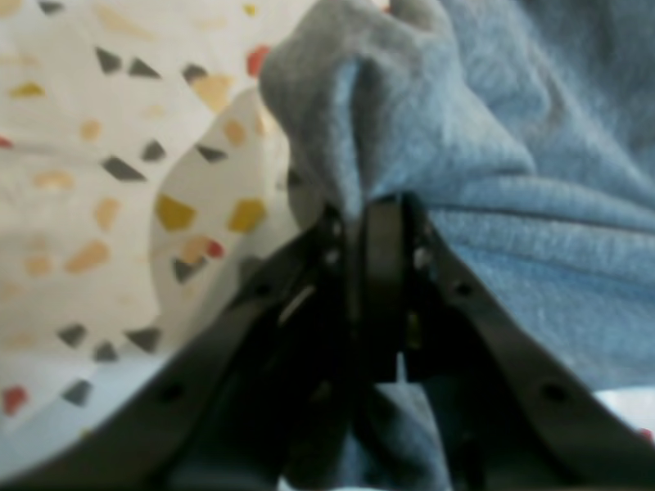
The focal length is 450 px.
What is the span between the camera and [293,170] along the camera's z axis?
0.560ft

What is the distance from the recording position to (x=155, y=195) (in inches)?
6.17

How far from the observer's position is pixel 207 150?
163mm

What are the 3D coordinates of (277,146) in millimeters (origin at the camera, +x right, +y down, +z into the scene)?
(-18, -37, 169)

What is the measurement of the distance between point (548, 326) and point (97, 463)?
0.515 ft

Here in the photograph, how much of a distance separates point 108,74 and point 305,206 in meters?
0.078

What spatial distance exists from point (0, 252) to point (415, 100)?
13.0 cm

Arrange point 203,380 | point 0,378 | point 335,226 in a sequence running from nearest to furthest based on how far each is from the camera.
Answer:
point 203,380, point 335,226, point 0,378

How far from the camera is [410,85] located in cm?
11.1

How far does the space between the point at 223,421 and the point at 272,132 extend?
0.408 ft

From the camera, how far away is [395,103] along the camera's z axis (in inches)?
4.34

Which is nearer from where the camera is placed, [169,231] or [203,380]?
[203,380]

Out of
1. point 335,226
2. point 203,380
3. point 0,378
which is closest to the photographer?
point 203,380

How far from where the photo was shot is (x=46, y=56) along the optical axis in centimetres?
15.0

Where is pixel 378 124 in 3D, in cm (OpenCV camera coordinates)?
(1.3, -3.0, 11.2)

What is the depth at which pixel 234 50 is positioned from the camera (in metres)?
0.166

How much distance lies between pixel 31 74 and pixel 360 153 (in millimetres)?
111

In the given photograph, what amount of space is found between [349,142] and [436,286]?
0.046m

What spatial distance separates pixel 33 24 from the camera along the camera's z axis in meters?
0.149

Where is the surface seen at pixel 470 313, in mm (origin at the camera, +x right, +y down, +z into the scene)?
(26, 12, 77)

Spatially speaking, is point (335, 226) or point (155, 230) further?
point (155, 230)

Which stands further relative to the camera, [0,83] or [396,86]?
[0,83]

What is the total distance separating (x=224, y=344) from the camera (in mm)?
73
